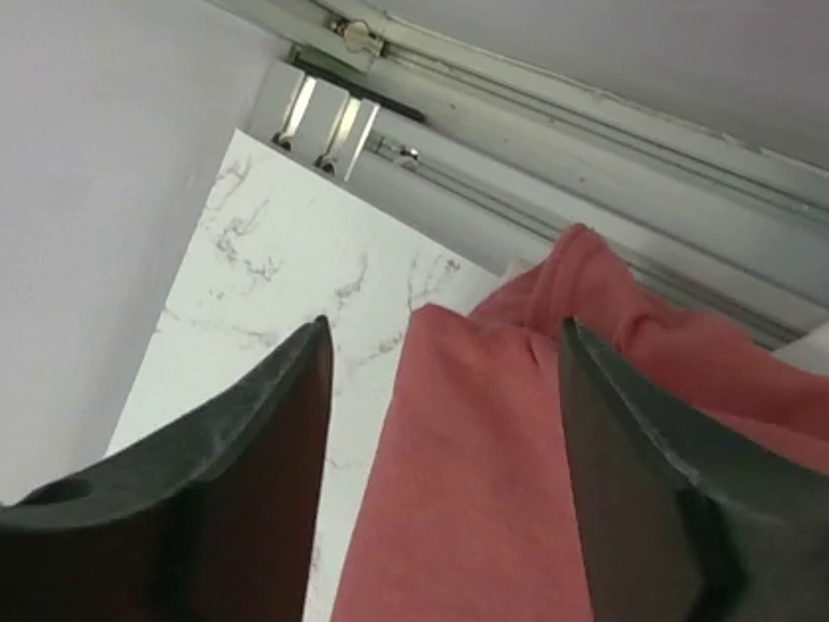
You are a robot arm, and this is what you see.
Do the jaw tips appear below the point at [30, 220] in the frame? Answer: Yes.
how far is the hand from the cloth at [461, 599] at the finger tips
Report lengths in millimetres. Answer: My estimate: 80 mm.
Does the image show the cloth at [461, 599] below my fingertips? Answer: Yes.
